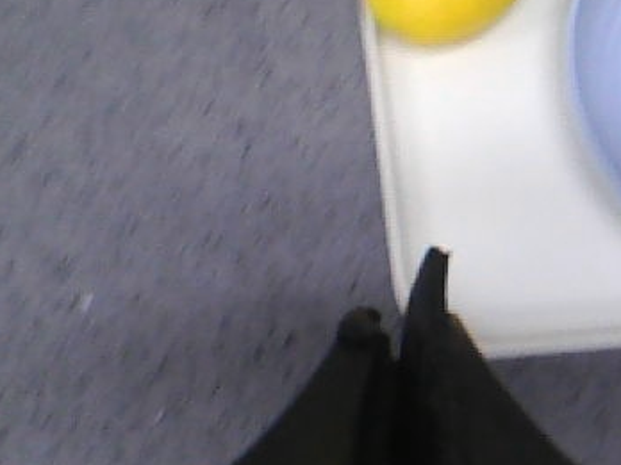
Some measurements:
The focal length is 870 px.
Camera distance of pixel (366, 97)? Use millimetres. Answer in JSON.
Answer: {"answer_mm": 382}
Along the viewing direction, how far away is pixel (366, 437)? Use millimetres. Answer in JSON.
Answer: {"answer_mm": 96}
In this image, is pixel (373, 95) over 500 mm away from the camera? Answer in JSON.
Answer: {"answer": false}
